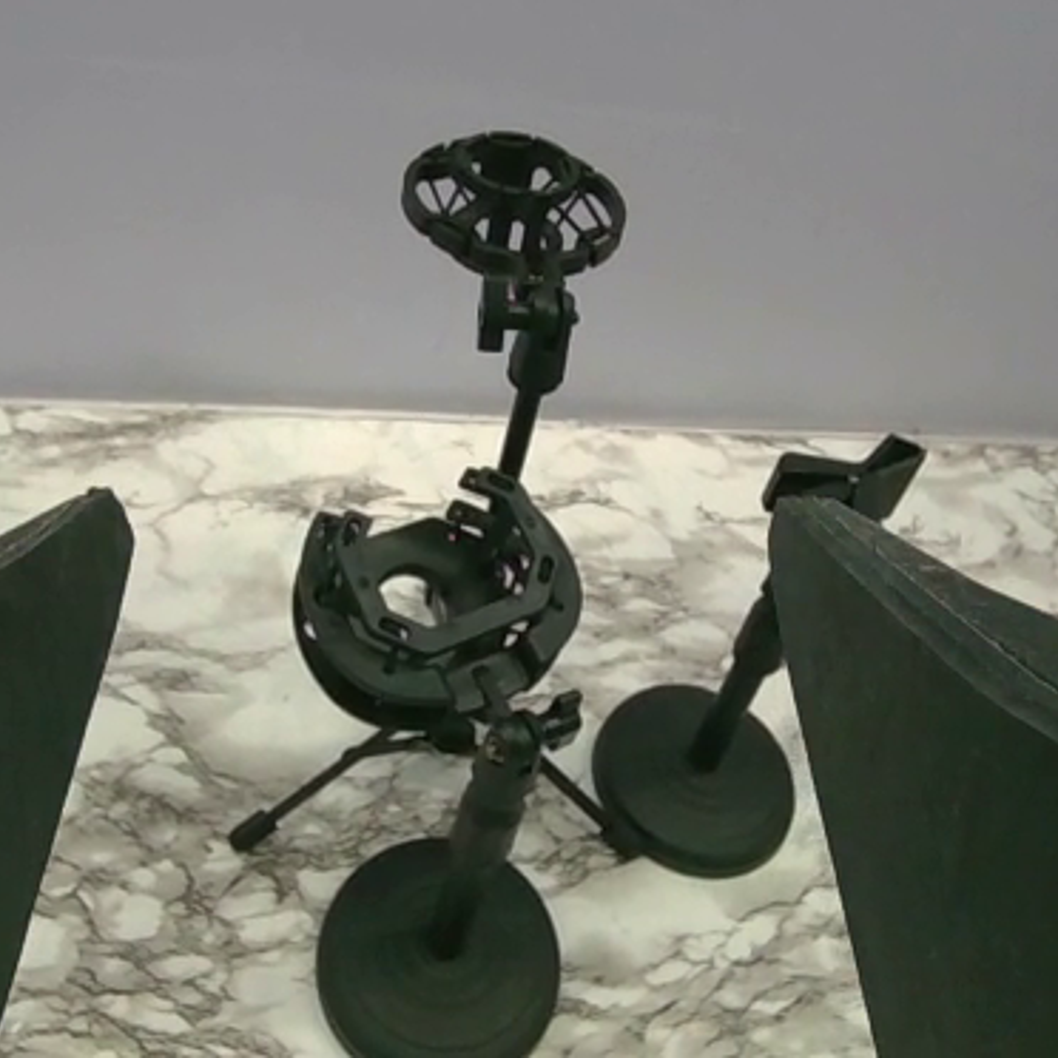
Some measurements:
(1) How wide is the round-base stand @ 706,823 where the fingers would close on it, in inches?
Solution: 4.2 inches.
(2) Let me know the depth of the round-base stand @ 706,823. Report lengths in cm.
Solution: 56.6 centimeters.
